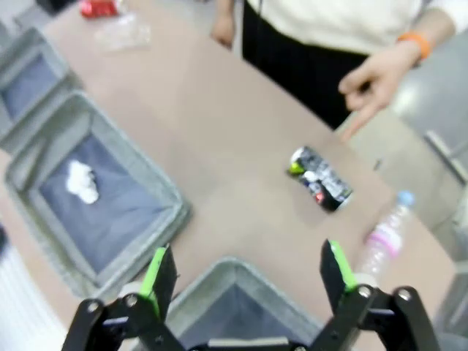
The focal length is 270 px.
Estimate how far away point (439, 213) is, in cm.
137.0
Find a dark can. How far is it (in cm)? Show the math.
Pixel: (321, 183)
Edge pixels: (293, 153), (342, 203)
Size in the image = √((342 - 293)² + (203 - 153)²) = 70 px
True size ≈ 10.8 cm
Distance from the camera = focal length · true size / size in the image = 270 · 10.8 / 70 = 41.7 cm
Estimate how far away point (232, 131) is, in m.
0.464
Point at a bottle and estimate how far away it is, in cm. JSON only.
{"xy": [382, 240], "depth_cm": 36.5}
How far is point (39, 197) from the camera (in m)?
0.405
